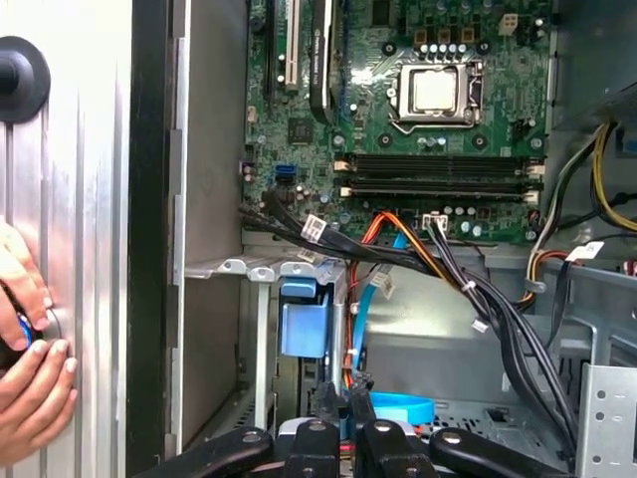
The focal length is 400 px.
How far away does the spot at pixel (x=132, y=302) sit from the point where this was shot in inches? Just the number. 7.5
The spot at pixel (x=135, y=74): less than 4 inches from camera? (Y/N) N
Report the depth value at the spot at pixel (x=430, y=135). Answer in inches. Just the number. 12.6
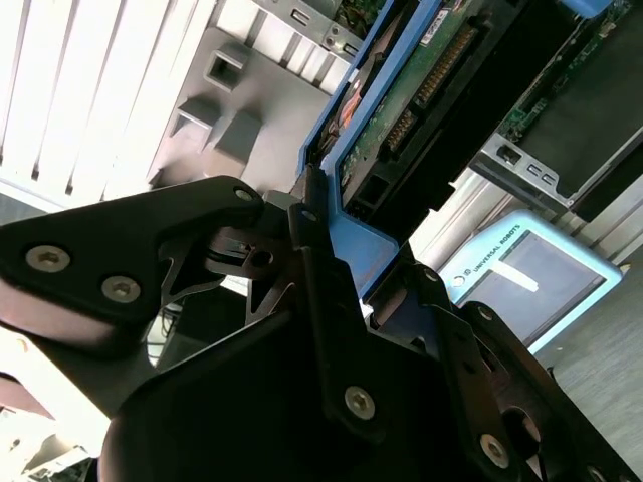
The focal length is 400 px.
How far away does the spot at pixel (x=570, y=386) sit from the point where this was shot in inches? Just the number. 78.4
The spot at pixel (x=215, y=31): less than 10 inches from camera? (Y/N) N
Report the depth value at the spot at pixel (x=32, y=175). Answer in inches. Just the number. 18.7
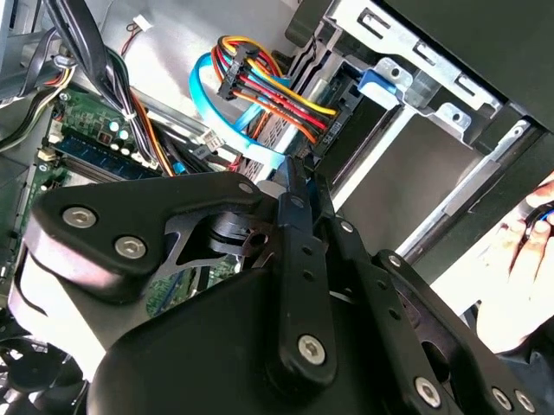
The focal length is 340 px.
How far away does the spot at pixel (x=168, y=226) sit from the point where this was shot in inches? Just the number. 3.5
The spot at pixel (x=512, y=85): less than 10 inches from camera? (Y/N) Y
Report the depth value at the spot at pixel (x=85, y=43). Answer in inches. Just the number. 6.4
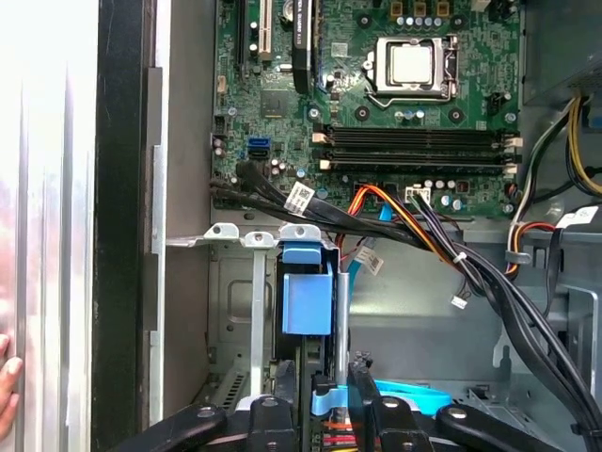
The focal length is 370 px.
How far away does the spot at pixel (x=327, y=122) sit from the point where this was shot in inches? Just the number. 11.7
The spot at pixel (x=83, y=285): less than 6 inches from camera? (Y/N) N
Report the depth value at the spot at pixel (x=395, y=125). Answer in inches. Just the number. 11.7
